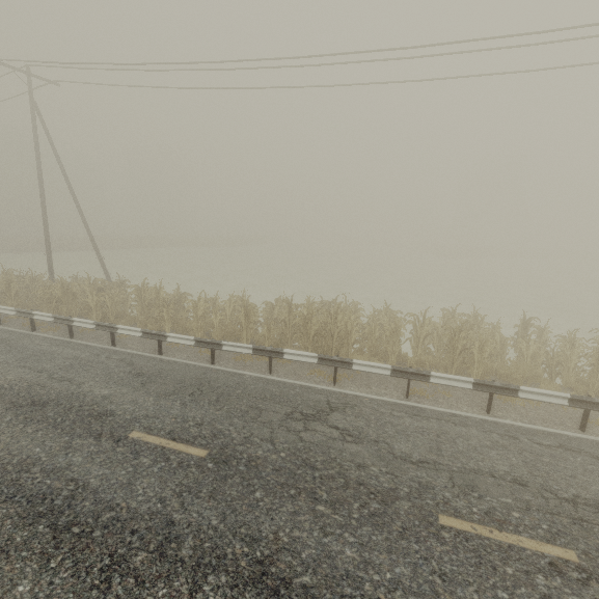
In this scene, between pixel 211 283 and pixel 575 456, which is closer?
pixel 575 456

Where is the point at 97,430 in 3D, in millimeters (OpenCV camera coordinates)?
(-4173, 2699, 6813)

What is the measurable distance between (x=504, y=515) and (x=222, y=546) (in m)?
4.29

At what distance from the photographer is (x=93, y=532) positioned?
467cm

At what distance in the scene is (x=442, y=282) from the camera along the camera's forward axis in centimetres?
3264

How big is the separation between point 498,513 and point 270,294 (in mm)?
20403

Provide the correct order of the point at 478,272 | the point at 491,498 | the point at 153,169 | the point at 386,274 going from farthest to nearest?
the point at 153,169 → the point at 478,272 → the point at 386,274 → the point at 491,498

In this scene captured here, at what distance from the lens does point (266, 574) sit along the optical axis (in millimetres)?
4181

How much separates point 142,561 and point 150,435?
2689 millimetres

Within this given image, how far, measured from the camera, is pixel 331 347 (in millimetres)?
11286

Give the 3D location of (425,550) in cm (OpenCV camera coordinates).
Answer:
(173, 347, 455)

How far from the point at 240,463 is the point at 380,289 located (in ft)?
79.0

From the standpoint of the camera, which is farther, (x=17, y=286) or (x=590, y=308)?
(x=590, y=308)

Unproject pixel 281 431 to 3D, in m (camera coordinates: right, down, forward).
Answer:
(-0.38, 2.81, 7.04)

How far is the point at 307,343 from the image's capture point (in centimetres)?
1065

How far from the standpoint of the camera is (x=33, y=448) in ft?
20.4

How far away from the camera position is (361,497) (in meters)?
5.38

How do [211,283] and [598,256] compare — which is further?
[598,256]

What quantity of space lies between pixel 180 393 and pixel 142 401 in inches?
34.0

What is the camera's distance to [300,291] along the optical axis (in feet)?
85.8

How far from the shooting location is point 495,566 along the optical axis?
4378 millimetres

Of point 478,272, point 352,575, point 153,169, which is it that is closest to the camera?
point 352,575
